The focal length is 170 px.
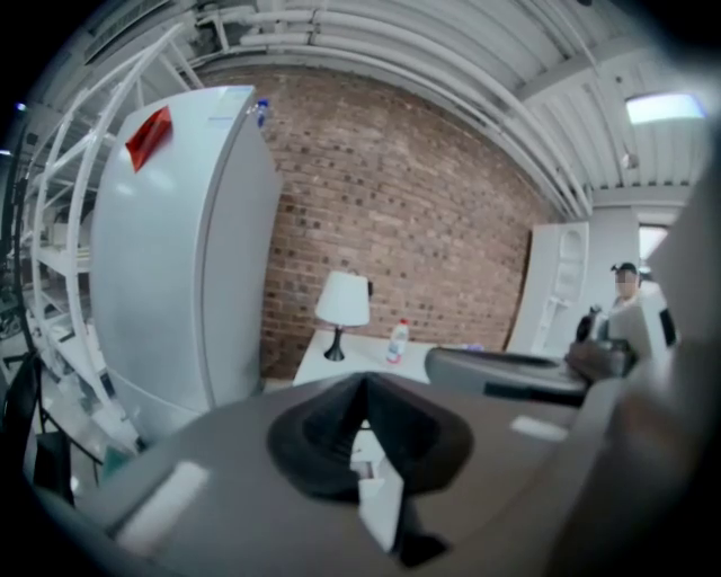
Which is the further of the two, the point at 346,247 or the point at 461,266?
the point at 461,266

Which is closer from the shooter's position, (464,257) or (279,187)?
(279,187)

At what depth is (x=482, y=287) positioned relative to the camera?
1.168 metres

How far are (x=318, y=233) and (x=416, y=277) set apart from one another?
631 mm

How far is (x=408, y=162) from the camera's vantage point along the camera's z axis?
0.891 metres

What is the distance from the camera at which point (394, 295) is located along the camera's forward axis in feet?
3.324

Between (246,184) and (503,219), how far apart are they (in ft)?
5.591

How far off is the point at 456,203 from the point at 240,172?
1.209m

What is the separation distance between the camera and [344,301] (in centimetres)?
58.1

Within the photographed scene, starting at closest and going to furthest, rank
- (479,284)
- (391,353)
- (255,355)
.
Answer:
(391,353)
(255,355)
(479,284)

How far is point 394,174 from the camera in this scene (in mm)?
888

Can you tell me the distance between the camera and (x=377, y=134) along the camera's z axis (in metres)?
0.822

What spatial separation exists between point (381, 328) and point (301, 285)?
0.536 metres

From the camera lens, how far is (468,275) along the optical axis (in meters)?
1.114

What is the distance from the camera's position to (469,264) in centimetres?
110.2

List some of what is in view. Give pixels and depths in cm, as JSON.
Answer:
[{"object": "desk", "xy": [366, 357], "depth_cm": 75.1}]

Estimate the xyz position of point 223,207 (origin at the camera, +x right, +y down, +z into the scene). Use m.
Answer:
(-0.327, -0.195, 0.319)

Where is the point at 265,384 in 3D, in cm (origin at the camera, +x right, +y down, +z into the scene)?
(-60.3, 60.1, 91.3)
